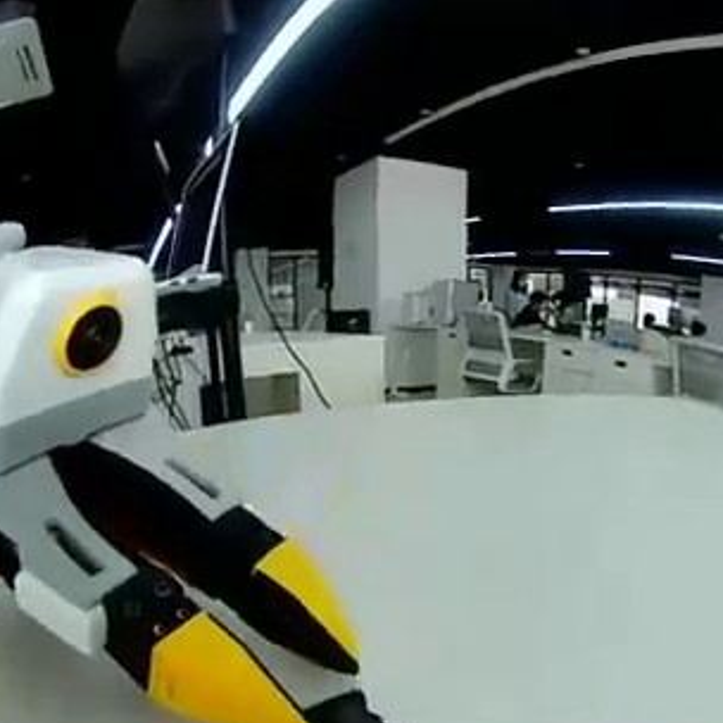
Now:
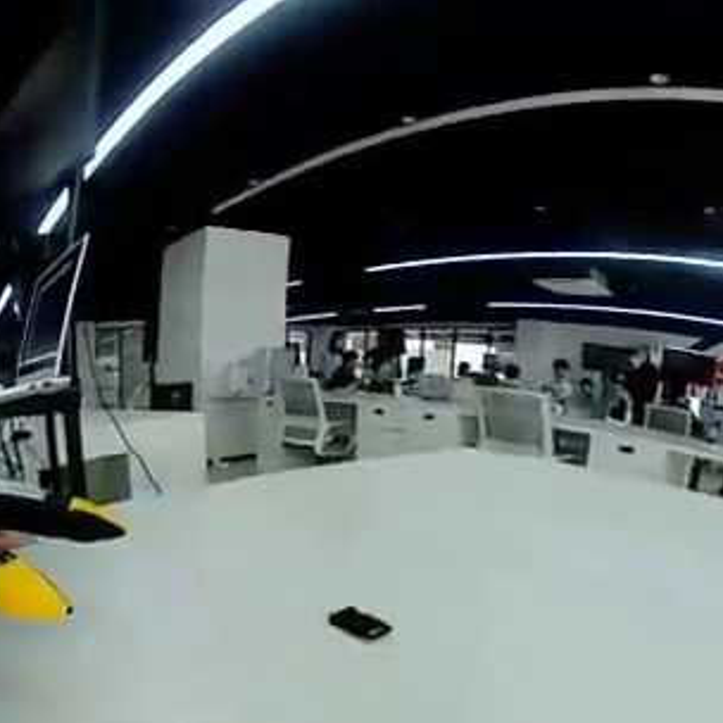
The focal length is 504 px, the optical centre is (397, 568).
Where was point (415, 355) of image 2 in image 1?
[598, 302]
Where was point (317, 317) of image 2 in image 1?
[497, 255]
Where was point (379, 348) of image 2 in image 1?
[565, 290]
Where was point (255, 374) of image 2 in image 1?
[437, 305]
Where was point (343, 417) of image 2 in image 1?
[529, 355]
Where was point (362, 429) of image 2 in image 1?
[549, 369]
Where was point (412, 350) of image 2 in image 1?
[596, 297]
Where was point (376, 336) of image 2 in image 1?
[561, 278]
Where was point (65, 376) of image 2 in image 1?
[215, 274]
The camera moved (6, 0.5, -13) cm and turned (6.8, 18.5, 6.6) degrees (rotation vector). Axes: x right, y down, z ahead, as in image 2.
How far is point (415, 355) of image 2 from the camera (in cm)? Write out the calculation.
Match in image 1: (598, 302)
Lens distortion: too large to triangulate
Depth by eye ≈ 513.0 cm
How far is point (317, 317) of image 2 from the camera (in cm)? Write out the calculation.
Match in image 1: (497, 255)
Lens distortion: too large to triangulate
Depth by eye ≈ 518.8 cm
